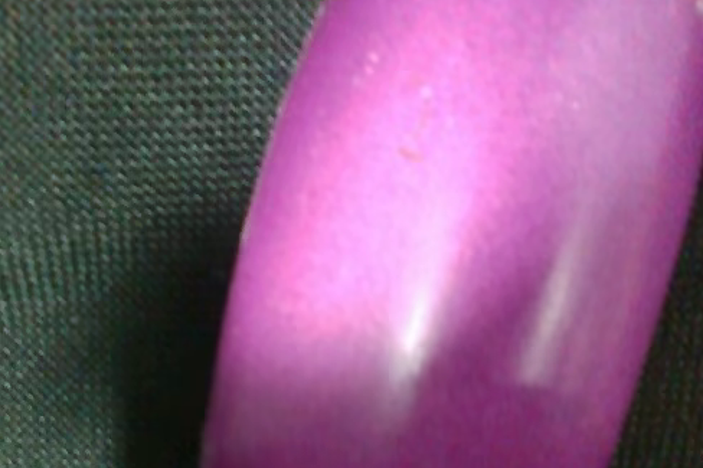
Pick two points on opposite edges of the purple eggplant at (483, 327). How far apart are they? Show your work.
Physical span: about 4.6 cm
Endpoints: (235, 276), (643, 360)
Apparent span = sqrt((643 - 235)^2 + (360 - 276)^2) = 417 px
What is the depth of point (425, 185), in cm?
8.4
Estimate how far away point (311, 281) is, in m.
0.091
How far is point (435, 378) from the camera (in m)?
0.089
